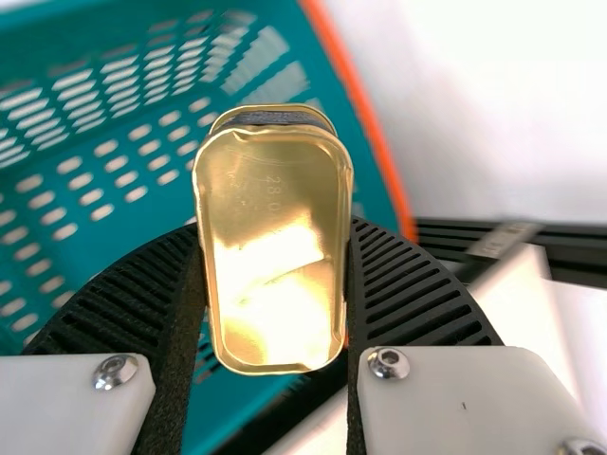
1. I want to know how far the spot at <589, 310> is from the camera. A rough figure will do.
Around 38 centimeters.
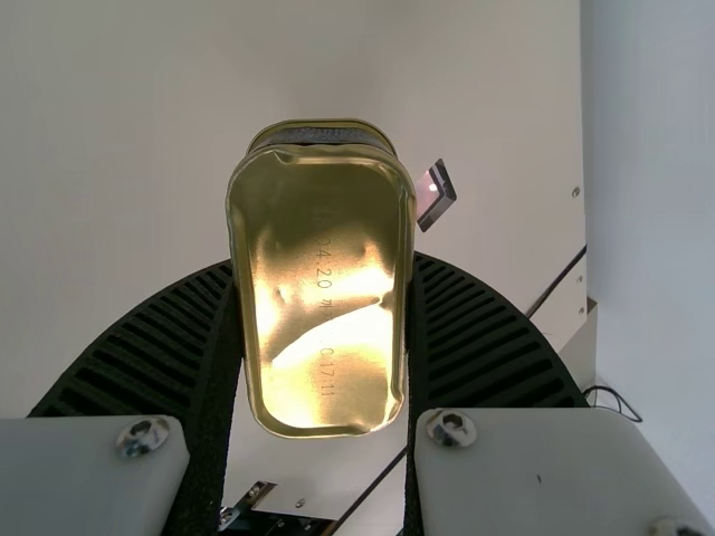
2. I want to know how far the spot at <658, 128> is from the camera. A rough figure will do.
Around 51 centimeters.
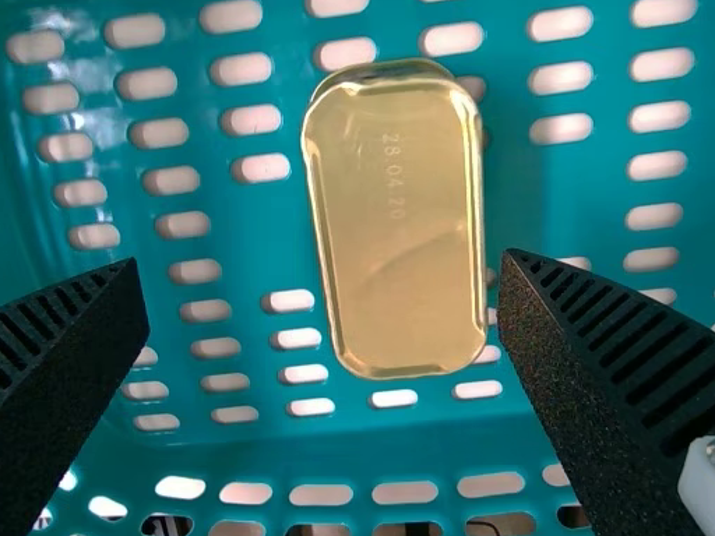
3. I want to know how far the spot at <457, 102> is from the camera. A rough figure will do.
Around 14 centimeters.
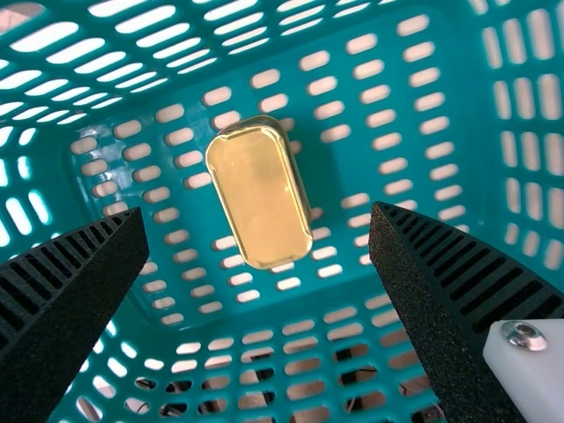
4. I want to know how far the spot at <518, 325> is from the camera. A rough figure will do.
Around 6 centimeters.
